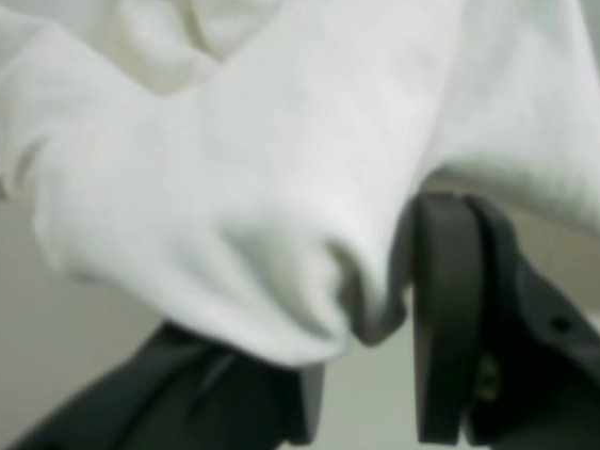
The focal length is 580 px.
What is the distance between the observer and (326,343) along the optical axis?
0.092 m

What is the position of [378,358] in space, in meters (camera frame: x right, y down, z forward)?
(0.032, 0.054, 0.230)

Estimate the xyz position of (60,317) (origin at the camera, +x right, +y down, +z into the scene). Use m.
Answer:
(-0.105, 0.042, 0.275)

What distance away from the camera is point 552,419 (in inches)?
2.95

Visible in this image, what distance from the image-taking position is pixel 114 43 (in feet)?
0.724

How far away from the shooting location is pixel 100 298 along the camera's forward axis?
266 millimetres

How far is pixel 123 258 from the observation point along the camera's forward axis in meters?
0.091

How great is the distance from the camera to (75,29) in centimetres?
24.0

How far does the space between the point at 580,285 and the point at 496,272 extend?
11.6 centimetres

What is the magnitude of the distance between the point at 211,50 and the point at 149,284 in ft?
0.400

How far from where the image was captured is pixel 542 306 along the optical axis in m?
0.084

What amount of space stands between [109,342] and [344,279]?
20.4 centimetres

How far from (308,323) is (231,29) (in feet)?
0.410

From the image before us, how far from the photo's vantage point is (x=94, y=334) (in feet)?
0.892

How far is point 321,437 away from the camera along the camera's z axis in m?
0.247

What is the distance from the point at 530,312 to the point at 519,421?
0.017 metres

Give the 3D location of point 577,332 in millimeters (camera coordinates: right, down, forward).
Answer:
(40, 15, 78)

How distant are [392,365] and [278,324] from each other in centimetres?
15.0
